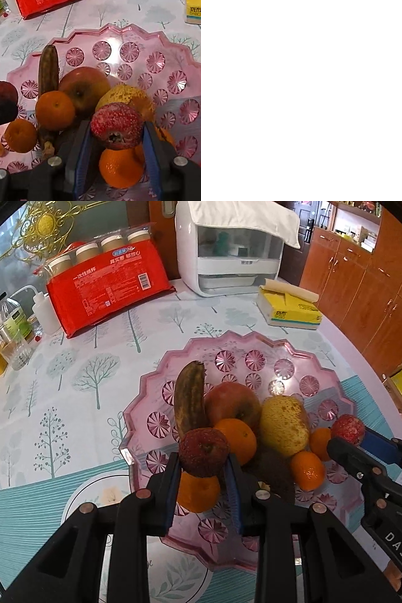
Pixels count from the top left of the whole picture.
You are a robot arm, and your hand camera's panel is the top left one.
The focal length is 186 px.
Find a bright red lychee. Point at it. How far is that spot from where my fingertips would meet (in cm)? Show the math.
Where the fingertips would meet: pixel (118, 128), depth ≈ 12.9 cm
Bright red lychee: pixel (116, 125), depth ≈ 10.3 cm
Forward = object depth - fingertip depth = 10.3 - 12.9 = -2.6 cm
Right of the fingertips ≈ -0.1 cm
Down from the fingertips ≈ -0.9 cm
Distance = √(forward² + right² + down²) = √((-2.6)² + (-0.1)² + (-0.9)²) = 2.8 cm
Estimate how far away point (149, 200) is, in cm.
13.5
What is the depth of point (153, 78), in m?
0.246
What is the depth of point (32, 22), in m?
0.490
